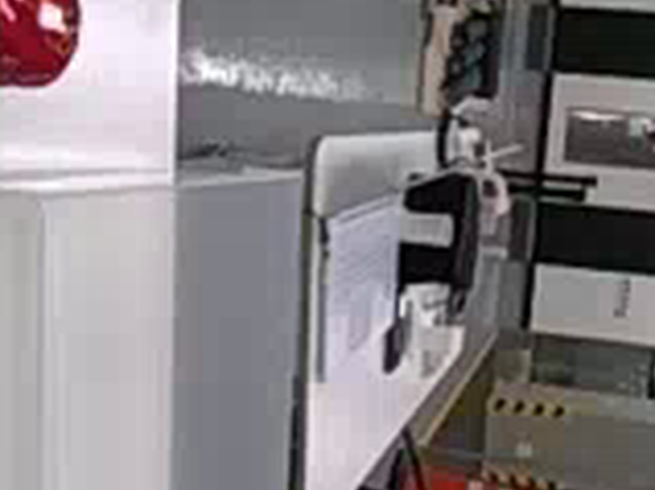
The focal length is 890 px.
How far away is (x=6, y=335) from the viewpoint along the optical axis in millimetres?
331

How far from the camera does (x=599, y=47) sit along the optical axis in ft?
22.60

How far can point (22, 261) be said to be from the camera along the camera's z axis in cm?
33.2

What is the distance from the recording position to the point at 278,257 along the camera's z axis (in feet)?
1.87

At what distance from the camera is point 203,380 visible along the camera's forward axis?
589mm

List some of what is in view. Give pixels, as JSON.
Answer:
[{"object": "red cap", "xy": [6, 26]}]
